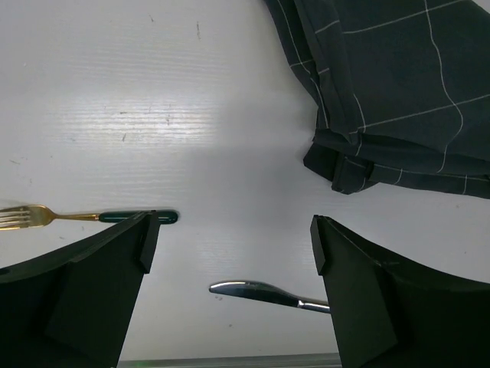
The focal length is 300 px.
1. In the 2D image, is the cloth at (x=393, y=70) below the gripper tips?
No.
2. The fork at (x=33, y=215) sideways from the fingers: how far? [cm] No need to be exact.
22 cm to the left or so.
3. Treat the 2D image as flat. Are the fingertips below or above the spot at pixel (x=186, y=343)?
In the 2D image, the fingertips are above the spot at pixel (x=186, y=343).
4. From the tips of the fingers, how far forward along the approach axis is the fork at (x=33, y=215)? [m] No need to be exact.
0.10 m more.
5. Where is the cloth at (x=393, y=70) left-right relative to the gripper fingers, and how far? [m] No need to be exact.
It's 0.14 m to the right.
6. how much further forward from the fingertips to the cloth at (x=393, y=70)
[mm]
That'd be 167 mm.
